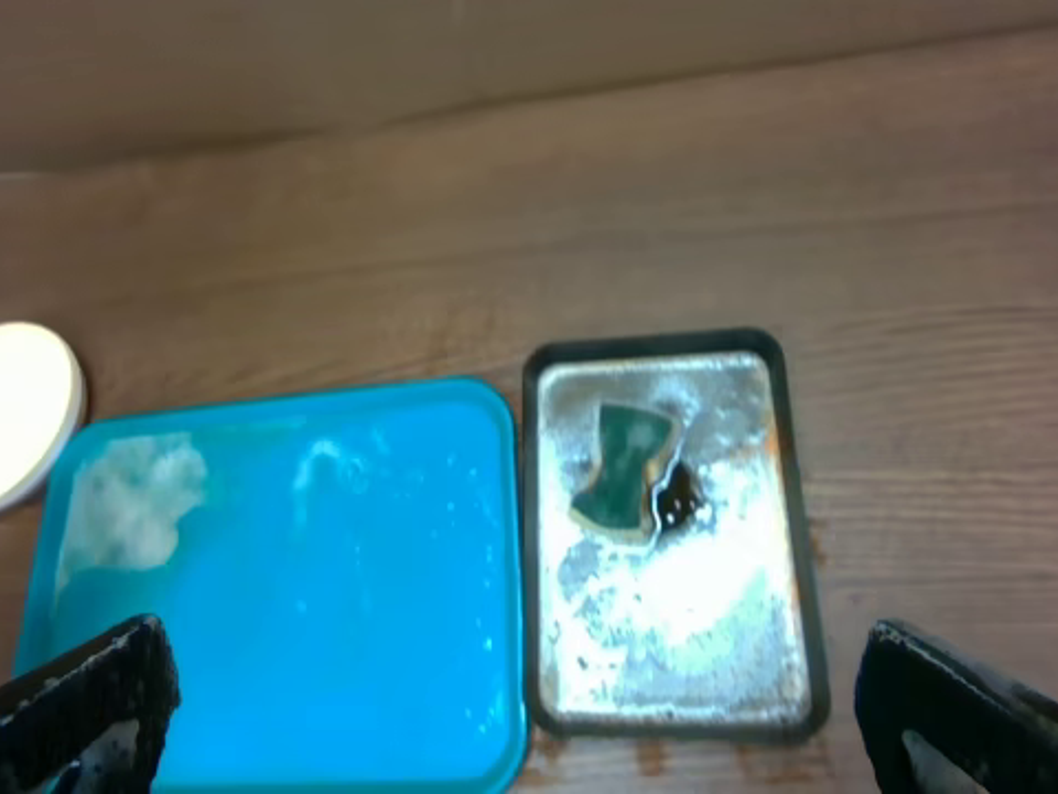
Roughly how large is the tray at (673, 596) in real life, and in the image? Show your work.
Physical size ~ 27.9 cm
Edge pixels: (665, 335), (680, 734)
Size in the image = sqrt((680 - 665)**2 + (734 - 335)**2) = 399 px
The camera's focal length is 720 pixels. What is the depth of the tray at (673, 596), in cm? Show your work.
Distance = focal length * physical size / size in the image = 720 * 27.9 / 399 = 50.3 cm
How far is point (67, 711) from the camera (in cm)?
7.4
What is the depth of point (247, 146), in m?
0.744
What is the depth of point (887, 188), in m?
0.569
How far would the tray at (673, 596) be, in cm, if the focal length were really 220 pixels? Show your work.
Distance = focal length * physical size / size in the image = 220 * 27.9 / 399 = 15.4 cm
